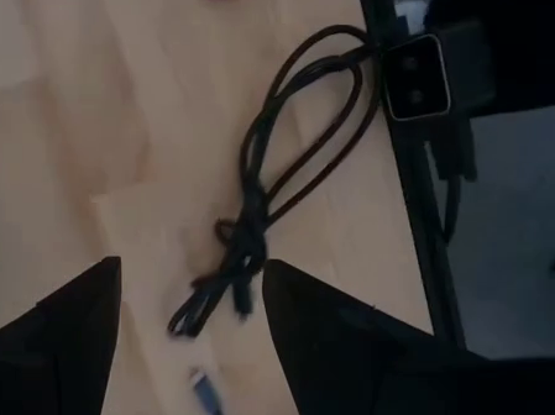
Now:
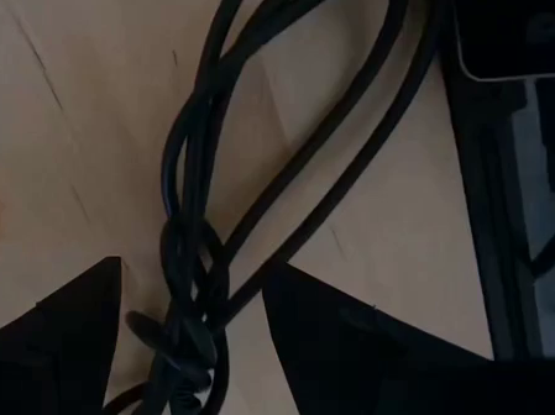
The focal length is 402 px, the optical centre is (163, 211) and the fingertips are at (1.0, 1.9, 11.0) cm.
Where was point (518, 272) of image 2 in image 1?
[436, 243]
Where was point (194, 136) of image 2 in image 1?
[259, 133]
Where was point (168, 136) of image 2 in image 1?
[247, 132]
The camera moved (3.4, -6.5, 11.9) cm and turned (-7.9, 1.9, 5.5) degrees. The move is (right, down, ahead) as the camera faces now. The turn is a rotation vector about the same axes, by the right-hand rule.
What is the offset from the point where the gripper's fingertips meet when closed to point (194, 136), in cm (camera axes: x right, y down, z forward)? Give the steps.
Match in image 1: (259, 133)
Lens distortion: small
Corrected for the turn = (259, 133) rotated by (7.9, -1.9, -5.5) degrees = (238, 66)
Shift in y = 66 - 136 = -70 px
Pixels from centre = 66 - 211 = -145 px
Depth = (focal length * move down - pixels from centre * move ahead) / shift = (402 * (-6.5) - (-145) * 11.9) / (-70) = (-2613 - (-1725.5)) / (-70) = -887.5 / (-70) = 12.7 cm
Right of the camera = (x - centre x) * depth / focal length = (194 - 163) * 12.7 / 402 = 1.0 cm
Down from the camera = (y - centre y) * depth / focal length = (136 - 211) * 12.7 / 402 = -2.4 cm
From the fingertips = (right, down, depth) - fingertips = (1.0, -2.4, 12.7) - (1.0, 1.9, 11.0) = (0.0, -4.3, 1.7) cm
Between the fingers? no
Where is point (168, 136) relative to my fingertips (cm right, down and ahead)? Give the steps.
Match in image 1: (247, 132)
Lens distortion: small
Corrected for the turn = (247, 132) rotated by (7.9, -1.9, -5.5) degrees = (225, 66)
Shift in y = 66 - 136 = -70 px
Pixels from centre = 66 - 211 = -145 px
Depth = (focal length * move down - pixels from centre * move ahead) / shift = (402 * (-6.5) - (-145) * 11.9) / (-70) = (-2613 - (-1725.5)) / (-70) = -887.5 / (-70) = 12.7 cm
Right of the camera = (x - centre x) * depth / focal length = (168 - 163) * 12.7 / 402 = 0.2 cm
Down from the camera = (y - centre y) * depth / focal length = (136 - 211) * 12.7 / 402 = -2.4 cm
From the fingertips = (right, down, depth) - fingertips = (0.2, -2.4, 12.7) - (1.0, 1.9, 11.0) = (-0.8, -4.3, 1.7) cm
Between the fingers? no
